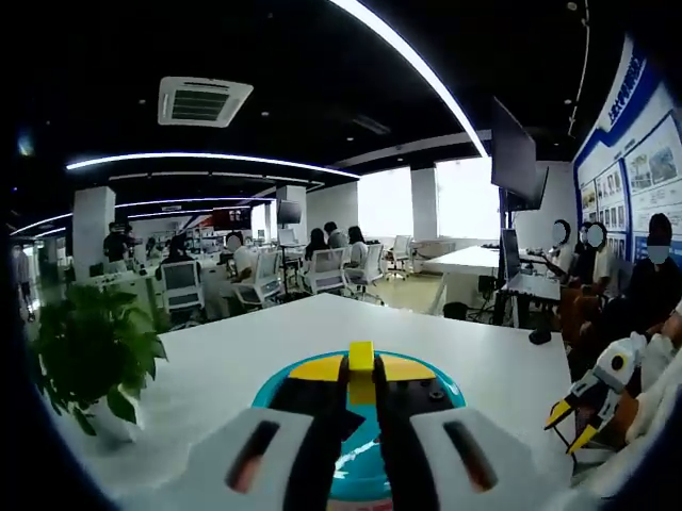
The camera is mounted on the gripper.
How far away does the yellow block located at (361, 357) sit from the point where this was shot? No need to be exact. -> About 5in.
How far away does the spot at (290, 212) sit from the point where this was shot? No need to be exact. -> About 128in.
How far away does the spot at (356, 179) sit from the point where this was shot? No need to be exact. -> About 224in.
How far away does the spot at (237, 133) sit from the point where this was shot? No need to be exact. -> About 111in.
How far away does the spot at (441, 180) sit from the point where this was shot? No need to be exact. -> About 176in.
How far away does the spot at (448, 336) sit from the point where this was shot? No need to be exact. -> About 26in.
